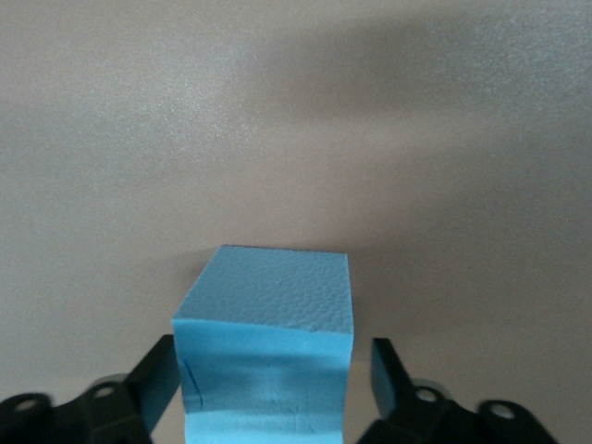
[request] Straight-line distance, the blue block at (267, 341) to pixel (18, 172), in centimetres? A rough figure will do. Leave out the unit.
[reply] 14
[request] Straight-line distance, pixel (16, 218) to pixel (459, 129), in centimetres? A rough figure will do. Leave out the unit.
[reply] 20
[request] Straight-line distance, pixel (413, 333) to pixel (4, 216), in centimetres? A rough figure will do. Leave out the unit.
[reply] 20
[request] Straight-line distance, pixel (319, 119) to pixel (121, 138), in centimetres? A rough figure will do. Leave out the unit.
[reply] 8
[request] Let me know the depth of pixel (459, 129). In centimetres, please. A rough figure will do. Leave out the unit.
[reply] 14
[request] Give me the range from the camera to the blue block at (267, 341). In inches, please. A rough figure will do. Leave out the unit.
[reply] 4
